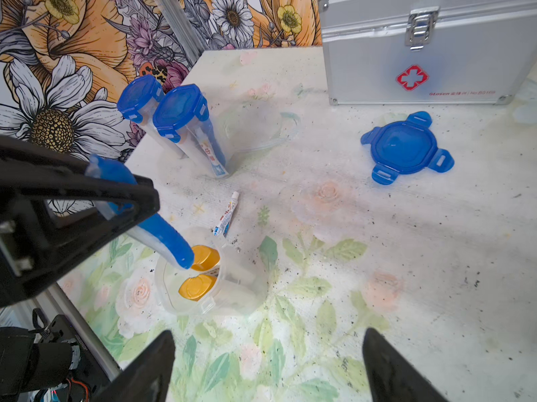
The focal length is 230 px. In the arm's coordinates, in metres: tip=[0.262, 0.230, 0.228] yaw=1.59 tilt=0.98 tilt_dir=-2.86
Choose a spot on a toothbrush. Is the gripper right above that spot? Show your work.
Toothbrush: at (163, 232)
Where the gripper would land: (331, 335)
Offset right in the image ≈ -0.093 m
Offset up in the image ≈ 0.064 m
Image right, in the arm's axes = (cos(yaw), sin(yaw)) = (cos(1.59), sin(1.59)) = (-0.019, 1.000)
Image up, in the arm's axes = (-sin(yaw), cos(yaw)) = (-1.000, -0.019)
Move = offset right * image right + offset up * image up = -0.093 * (-0.019, 1.000) + 0.064 * (-1.000, -0.019) = (-0.062, -0.094) m
New position = tip + move = (0.262, 0.230) + (-0.062, -0.094) = (0.200, 0.136) m
Length of the move = sqrt((-0.062)^2 + (-0.094)^2) = 0.113 m
Lined up (within 0.02 m)? 0.113 >= 0.02, so no
